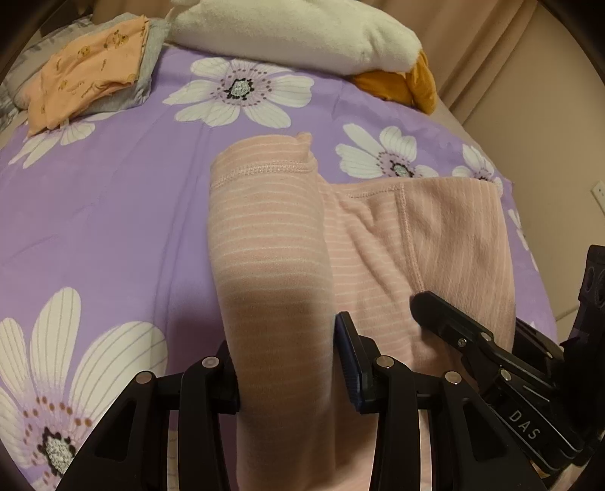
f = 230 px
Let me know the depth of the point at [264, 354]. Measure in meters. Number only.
0.076

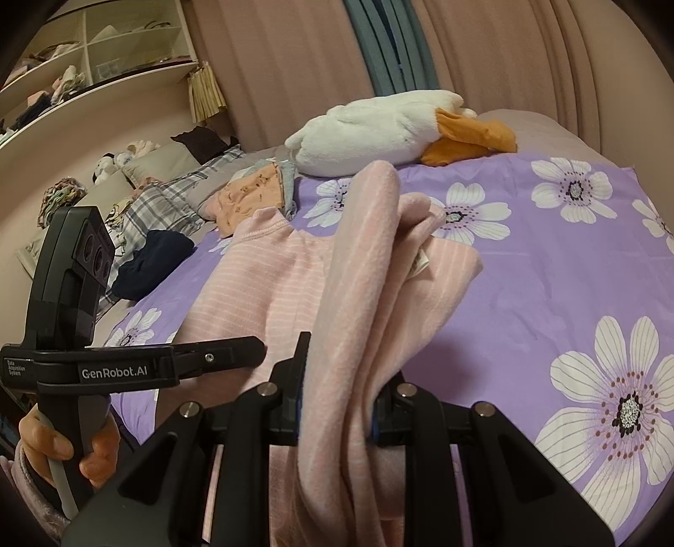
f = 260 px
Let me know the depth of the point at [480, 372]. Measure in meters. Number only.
0.221

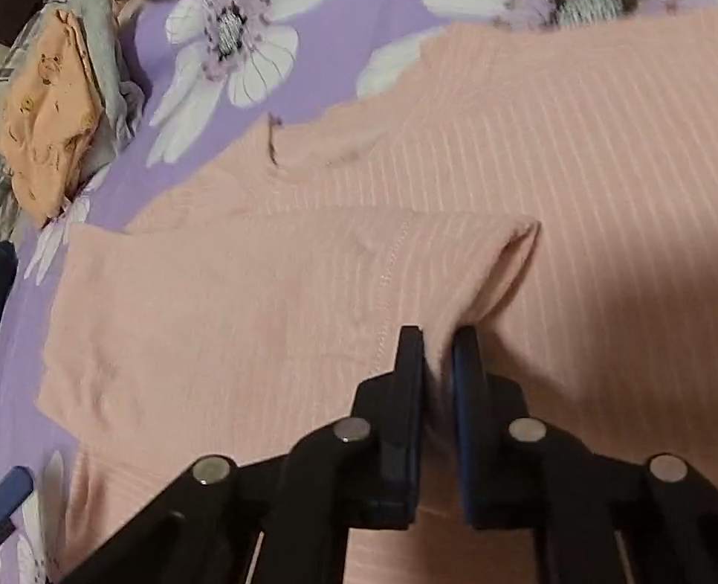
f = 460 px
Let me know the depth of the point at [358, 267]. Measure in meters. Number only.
0.158

